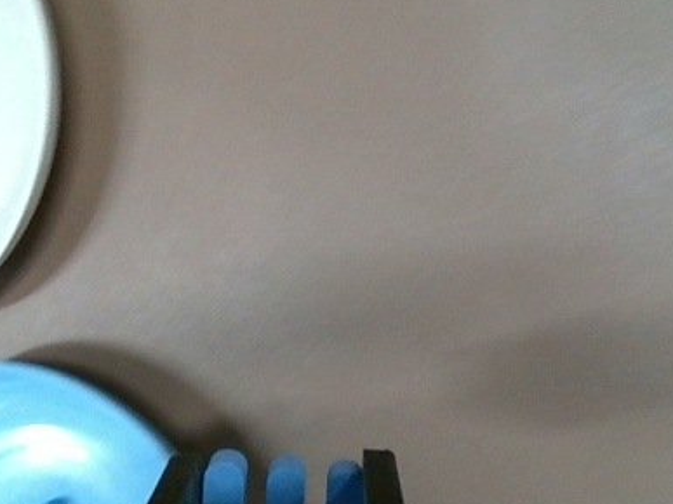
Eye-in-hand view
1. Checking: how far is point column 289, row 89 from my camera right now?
24.2 centimetres
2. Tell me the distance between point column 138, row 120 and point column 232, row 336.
9.1 centimetres
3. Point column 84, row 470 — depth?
26.6 centimetres
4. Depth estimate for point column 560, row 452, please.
22.2 centimetres
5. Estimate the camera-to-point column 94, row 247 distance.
26.8 centimetres
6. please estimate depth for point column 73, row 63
26.6 centimetres
